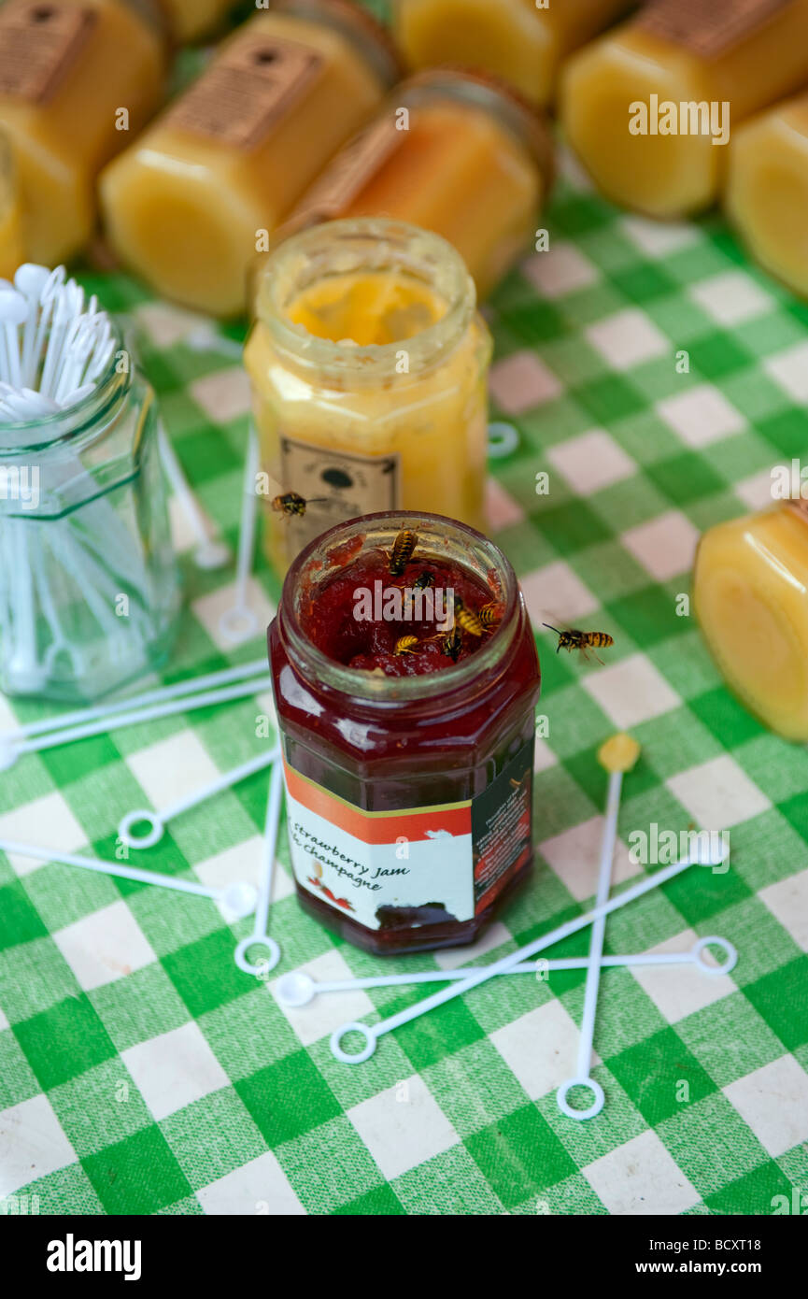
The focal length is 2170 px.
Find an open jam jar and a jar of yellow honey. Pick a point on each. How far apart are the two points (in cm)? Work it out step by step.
Open jam jar: pixel (405, 730), depth ≈ 55.9 cm
Jar of yellow honey: pixel (369, 377), depth ≈ 63.5 cm
Gap in the image plane ≈ 10.1 cm
Depth gap = 63.5 − 55.9 = 7.6 cm
Distance = √(gap in the image plane² + depth gap²) = √(10.1² + 7.6²) = 12.6 cm
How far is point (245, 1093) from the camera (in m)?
0.60
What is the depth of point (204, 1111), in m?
0.60
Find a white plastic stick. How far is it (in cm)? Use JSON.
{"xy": [311, 989], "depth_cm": 62.1}
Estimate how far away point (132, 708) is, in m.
0.69
